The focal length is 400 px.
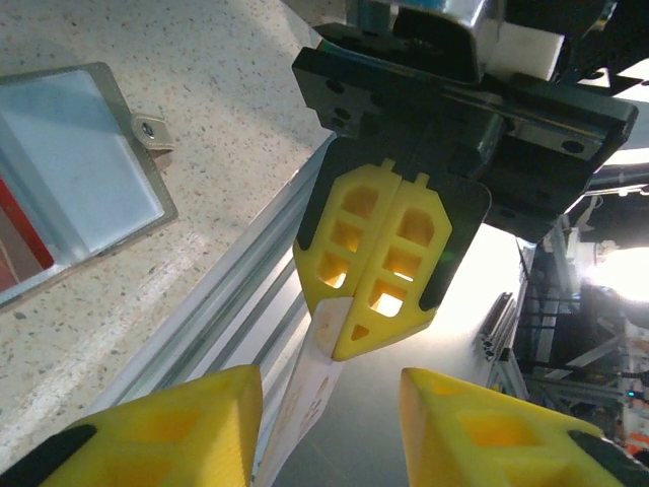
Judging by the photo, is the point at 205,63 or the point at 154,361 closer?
the point at 154,361

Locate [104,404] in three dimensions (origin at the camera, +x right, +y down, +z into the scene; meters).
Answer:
(-0.132, 0.097, 0.234)

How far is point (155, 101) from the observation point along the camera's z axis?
26.4cm

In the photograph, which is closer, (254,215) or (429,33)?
(429,33)

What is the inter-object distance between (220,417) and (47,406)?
205 mm

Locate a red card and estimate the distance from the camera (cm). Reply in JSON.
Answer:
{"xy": [14, 218], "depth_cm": 19.6}

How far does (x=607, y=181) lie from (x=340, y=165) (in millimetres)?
688

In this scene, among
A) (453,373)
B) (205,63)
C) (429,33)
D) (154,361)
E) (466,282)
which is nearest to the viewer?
(429,33)

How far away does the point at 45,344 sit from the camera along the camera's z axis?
0.212 m

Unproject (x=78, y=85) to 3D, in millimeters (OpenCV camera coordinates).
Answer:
(-141, -90, 223)

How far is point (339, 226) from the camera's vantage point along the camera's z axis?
0.128 metres

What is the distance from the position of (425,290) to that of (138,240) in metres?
0.203

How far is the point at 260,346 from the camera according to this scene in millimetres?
326

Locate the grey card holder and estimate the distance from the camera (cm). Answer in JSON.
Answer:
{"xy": [71, 174], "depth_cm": 21.7}

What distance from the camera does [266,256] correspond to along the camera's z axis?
0.335 meters

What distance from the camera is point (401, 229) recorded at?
12.1cm

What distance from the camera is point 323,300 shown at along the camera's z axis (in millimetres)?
122

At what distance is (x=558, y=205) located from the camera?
5.35 inches

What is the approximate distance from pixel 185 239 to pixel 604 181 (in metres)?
0.669
